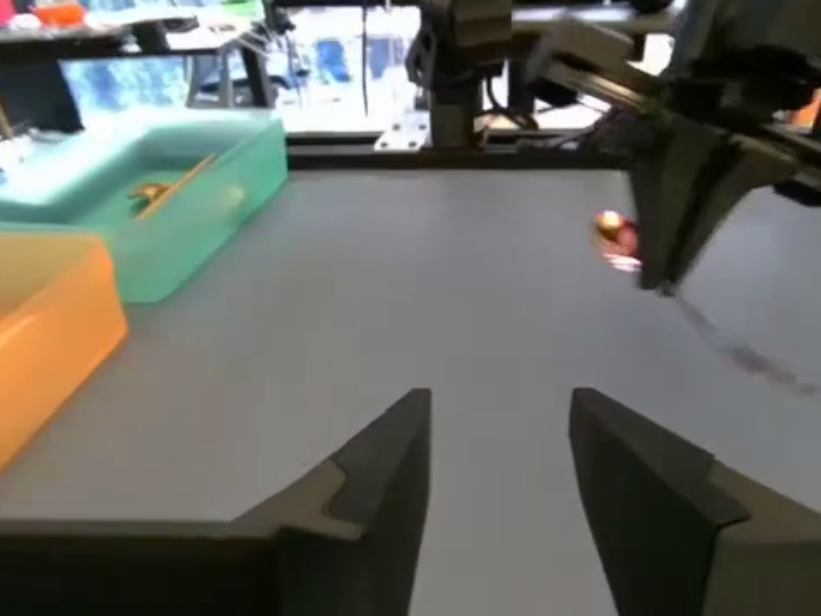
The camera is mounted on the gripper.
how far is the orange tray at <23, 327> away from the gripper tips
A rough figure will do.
29 cm
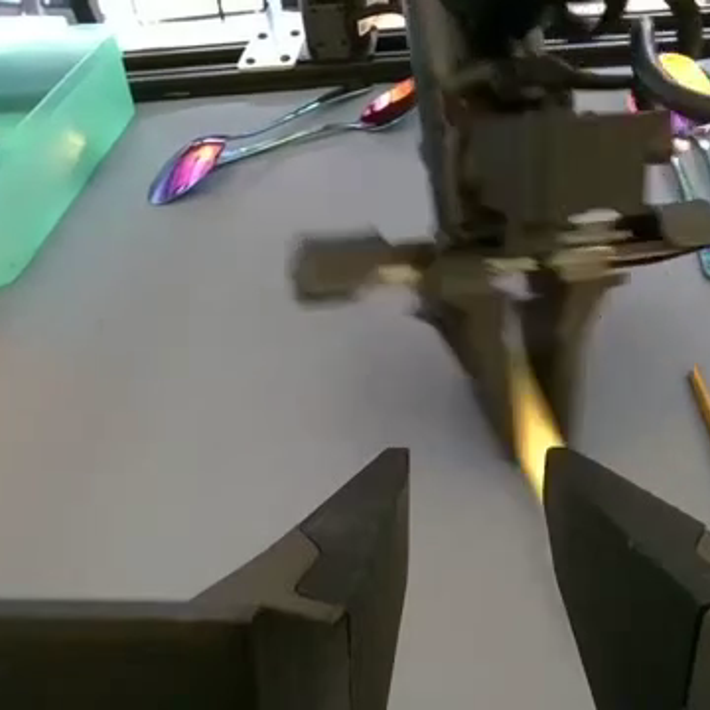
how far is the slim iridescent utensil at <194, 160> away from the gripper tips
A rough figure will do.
41 cm
